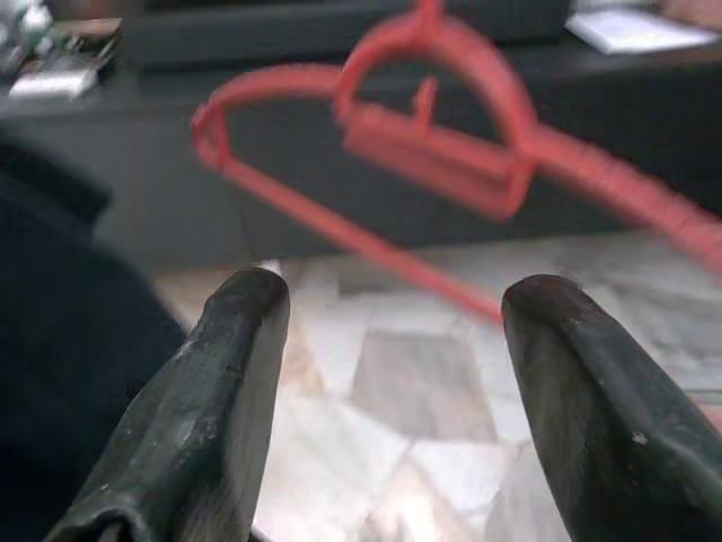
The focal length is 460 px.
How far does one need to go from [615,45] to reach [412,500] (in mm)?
843

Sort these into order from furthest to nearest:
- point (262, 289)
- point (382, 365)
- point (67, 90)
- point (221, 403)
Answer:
point (382, 365) → point (67, 90) → point (262, 289) → point (221, 403)

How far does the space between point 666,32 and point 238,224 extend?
0.835 m

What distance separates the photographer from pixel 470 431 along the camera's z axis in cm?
85.0

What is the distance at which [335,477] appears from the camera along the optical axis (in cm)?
80.6

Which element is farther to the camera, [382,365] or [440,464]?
[382,365]

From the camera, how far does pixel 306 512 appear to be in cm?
76.6

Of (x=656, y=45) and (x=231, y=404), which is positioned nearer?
(x=231, y=404)

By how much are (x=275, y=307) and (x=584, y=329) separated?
5.4cm

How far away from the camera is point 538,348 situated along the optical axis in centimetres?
8.3

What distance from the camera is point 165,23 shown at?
785 mm

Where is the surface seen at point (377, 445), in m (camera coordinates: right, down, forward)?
(0.020, 0.325, 0.842)

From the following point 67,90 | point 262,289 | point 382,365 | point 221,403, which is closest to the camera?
point 221,403

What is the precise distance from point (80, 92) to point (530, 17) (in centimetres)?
77.2

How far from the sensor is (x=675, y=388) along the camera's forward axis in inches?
2.41

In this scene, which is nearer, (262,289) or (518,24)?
(262,289)

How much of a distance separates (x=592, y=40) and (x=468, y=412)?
0.715m

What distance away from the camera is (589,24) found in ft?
2.846

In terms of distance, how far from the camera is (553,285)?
90 mm

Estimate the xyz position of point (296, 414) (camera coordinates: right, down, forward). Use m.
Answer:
(-0.137, 0.285, 0.894)

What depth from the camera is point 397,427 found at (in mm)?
865

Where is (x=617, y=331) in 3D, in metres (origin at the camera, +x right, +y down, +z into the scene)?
(0.039, 0.010, 0.071)

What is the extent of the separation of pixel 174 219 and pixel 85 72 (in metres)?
0.282
